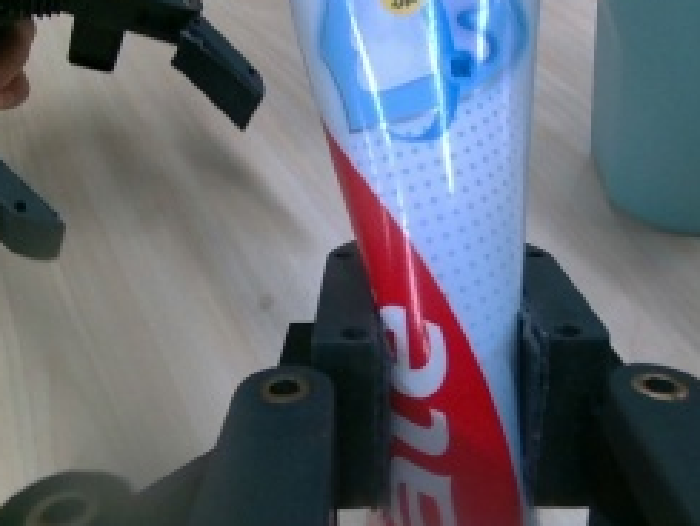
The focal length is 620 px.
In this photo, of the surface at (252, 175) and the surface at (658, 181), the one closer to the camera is the surface at (658, 181).
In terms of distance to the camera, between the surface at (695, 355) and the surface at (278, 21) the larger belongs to the surface at (278, 21).
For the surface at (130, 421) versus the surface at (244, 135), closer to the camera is the surface at (130, 421).
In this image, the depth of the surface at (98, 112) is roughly 33 cm.
